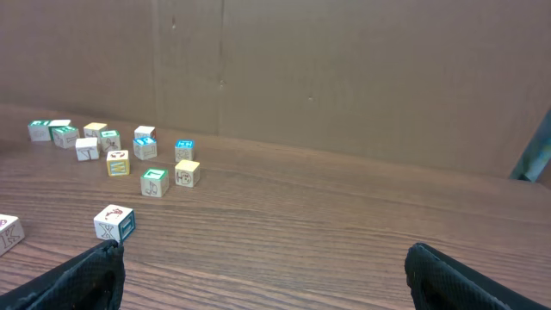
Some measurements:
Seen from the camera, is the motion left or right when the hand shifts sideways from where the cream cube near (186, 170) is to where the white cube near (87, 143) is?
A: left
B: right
A
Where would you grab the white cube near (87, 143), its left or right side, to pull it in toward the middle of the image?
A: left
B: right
B
